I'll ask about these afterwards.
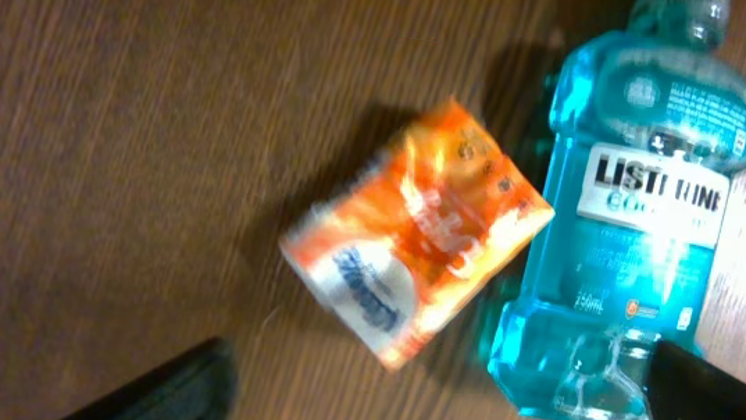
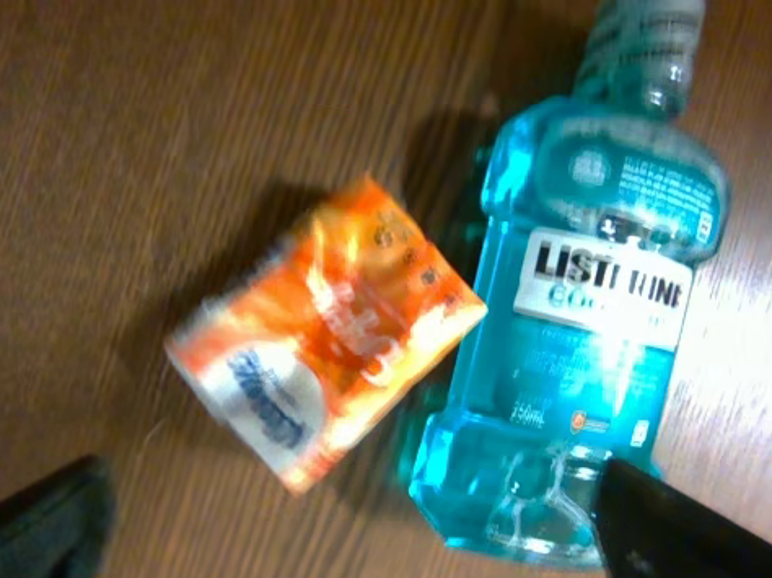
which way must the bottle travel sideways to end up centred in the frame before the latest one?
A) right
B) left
B
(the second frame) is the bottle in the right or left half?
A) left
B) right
B
